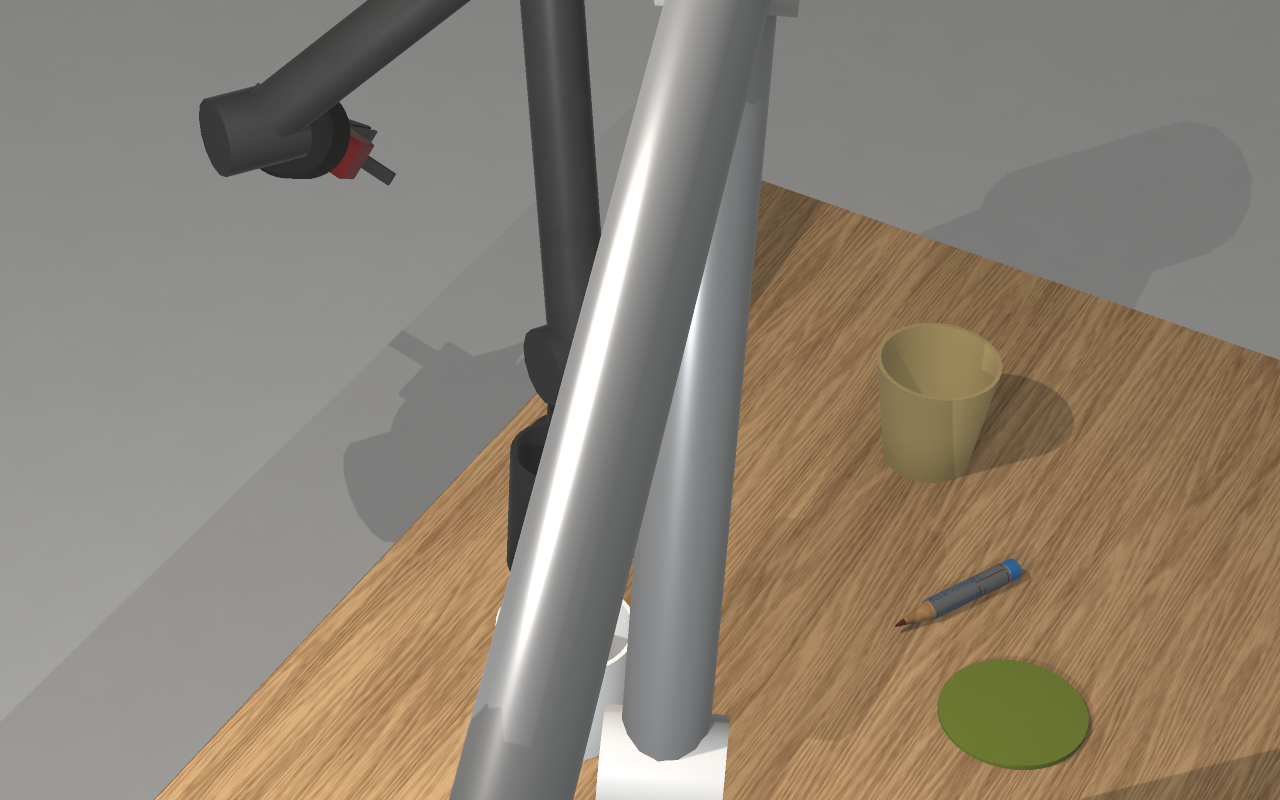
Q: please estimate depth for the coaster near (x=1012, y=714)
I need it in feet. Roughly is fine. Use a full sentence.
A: Measured from the camera, the coaster near (x=1012, y=714) is 7 feet away.
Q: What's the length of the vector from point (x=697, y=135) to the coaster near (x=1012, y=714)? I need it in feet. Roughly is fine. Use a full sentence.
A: The direct distance between point (x=697, y=135) and the coaster near (x=1012, y=714) works out to 2 feet.
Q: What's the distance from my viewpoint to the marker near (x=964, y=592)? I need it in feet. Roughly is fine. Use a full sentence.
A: Looking through the camera, the marker near (x=964, y=592) is about 7 feet away.
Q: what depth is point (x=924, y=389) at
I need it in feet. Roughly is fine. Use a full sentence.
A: In camera coordinates, point (x=924, y=389) has a depth of 7 feet.
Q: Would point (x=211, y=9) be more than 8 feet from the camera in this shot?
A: yep
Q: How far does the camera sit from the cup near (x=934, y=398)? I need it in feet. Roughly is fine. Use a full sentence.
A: Relative to the camera, the cup near (x=934, y=398) sits at a depth of 7 feet.
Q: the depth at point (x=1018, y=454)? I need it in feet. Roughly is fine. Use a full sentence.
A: The camera depth at point (x=1018, y=454) is 7 feet.
